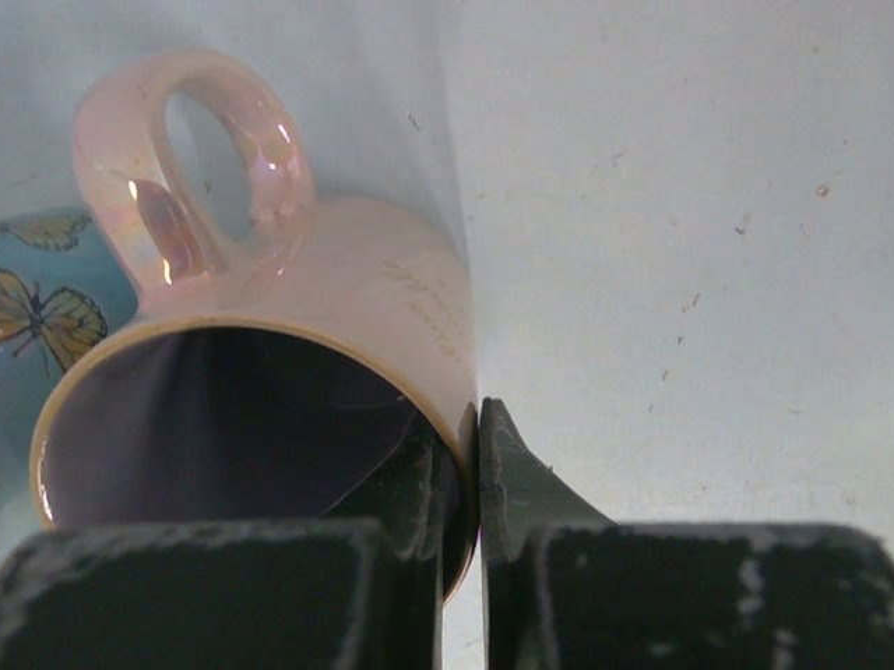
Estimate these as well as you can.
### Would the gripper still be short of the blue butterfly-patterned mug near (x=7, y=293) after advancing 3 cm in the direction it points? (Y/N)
N

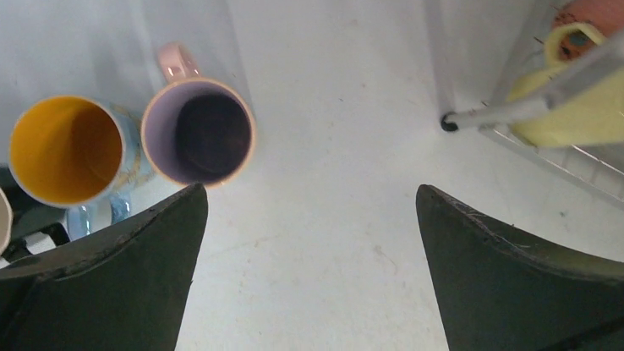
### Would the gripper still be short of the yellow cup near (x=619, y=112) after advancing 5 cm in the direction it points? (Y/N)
Y

